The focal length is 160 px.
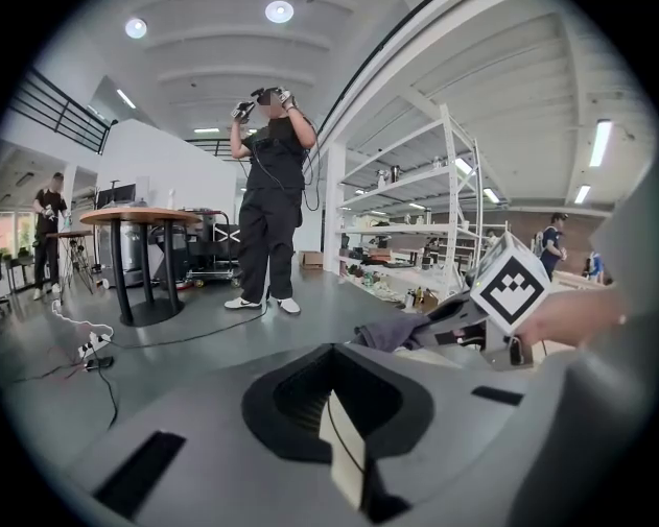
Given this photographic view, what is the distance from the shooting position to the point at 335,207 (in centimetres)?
252.5

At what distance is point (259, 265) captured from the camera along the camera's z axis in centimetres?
110.9

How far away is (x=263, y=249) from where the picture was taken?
1.108m

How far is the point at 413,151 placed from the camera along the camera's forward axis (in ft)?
4.298

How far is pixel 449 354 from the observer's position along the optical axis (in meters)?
0.692

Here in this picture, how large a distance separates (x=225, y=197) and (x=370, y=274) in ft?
10.487

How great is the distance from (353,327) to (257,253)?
86.0 centimetres

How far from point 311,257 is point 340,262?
0.545 m

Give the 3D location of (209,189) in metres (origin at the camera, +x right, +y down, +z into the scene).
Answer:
(-2.429, -1.511, 2.571)

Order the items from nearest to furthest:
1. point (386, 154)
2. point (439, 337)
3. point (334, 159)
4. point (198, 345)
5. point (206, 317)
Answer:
point (439, 337)
point (198, 345)
point (206, 317)
point (386, 154)
point (334, 159)

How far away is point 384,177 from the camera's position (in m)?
1.645

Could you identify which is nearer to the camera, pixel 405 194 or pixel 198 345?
pixel 198 345

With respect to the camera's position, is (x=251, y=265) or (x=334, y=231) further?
(x=334, y=231)

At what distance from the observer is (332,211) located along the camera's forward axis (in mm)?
2545

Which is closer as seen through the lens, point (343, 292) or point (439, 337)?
point (439, 337)

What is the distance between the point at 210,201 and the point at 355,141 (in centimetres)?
314.2

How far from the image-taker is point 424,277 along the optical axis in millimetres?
1241

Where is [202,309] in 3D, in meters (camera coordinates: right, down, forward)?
(-1.027, 0.369, 1.040)

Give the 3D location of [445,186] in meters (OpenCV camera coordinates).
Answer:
(1.047, -0.704, 1.155)

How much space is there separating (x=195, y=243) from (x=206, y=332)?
3.474ft

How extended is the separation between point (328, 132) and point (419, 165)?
1.871 metres

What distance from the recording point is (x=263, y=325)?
0.975 m

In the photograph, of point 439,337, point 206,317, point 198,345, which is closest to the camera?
point 439,337
